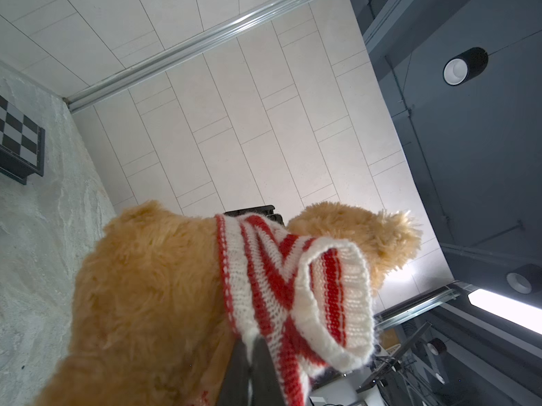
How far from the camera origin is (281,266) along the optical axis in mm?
106

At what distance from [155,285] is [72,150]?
701 mm

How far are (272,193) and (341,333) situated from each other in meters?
0.707

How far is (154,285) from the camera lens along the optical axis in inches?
4.00

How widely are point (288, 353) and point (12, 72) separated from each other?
2.686ft

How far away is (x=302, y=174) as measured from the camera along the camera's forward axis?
0.815m

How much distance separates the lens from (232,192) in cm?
77.9

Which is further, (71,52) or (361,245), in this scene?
(71,52)

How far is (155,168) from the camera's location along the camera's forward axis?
0.741 m

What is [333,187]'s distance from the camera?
831 mm

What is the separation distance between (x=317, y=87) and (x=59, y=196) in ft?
2.603

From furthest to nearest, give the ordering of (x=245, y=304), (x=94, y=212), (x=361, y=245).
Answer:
1. (x=94, y=212)
2. (x=361, y=245)
3. (x=245, y=304)

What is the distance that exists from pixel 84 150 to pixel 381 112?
95.8 cm

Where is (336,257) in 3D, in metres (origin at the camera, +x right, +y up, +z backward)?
(0.030, -0.025, -0.110)

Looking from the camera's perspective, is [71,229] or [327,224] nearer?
[327,224]

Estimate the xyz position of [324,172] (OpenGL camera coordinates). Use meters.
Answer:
(0.179, 0.093, -0.826)

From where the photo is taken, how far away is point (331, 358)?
87 mm

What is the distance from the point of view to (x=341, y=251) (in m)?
0.112

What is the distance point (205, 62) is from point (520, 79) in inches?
105.75

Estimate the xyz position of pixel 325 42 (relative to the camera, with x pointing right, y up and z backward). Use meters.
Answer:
(0.175, 0.497, -0.824)

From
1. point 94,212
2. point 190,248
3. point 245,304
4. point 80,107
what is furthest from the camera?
point 80,107

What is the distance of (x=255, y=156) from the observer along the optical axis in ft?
2.595

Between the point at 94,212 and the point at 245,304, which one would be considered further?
the point at 94,212
